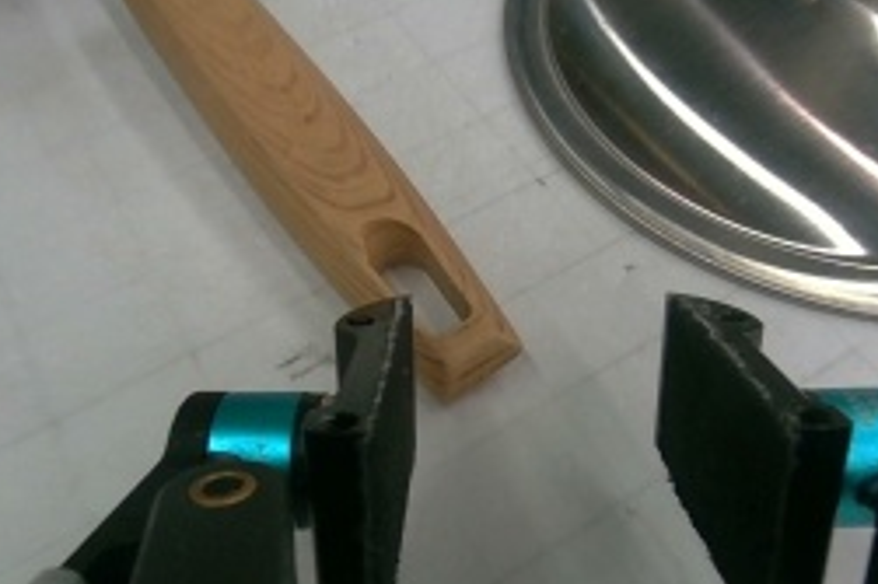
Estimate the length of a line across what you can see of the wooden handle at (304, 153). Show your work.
True size ≈ 2.1 cm
Edges: (260, 188), (354, 115)
Size in the image = √((354 - 260)² + (188 - 115)²) = 119 px
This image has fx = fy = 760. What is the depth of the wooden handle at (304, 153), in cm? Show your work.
Depth = focal length · true size / size in the image = 760 · 2.1 / 119 = 13.4 cm
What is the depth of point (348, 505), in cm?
6.7
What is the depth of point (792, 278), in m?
0.132
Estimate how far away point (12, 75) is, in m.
0.165
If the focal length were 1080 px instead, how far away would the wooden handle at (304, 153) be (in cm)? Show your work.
Depth = focal length · true size / size in the image = 1080 · 2.1 / 119 = 19.1 cm
